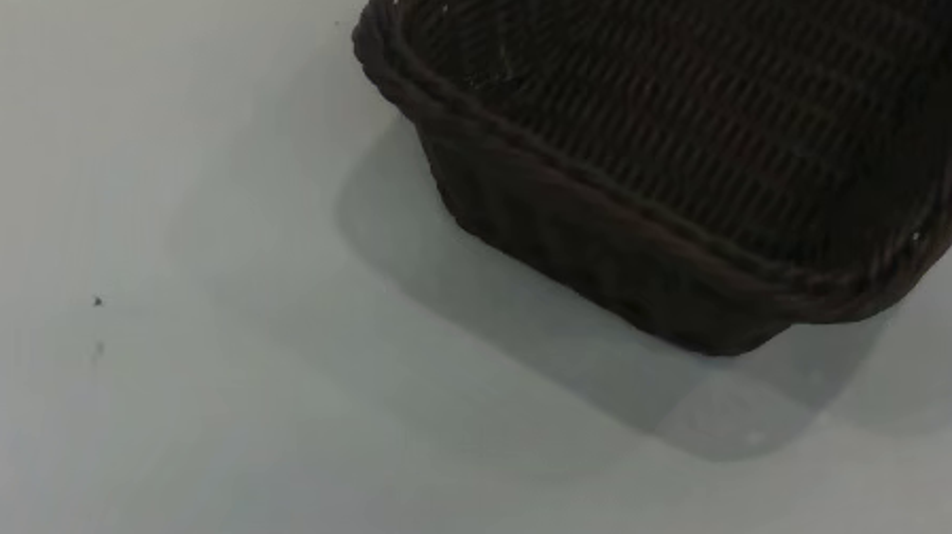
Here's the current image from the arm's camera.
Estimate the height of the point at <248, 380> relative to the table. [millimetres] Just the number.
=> 0
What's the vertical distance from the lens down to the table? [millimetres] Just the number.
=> 420
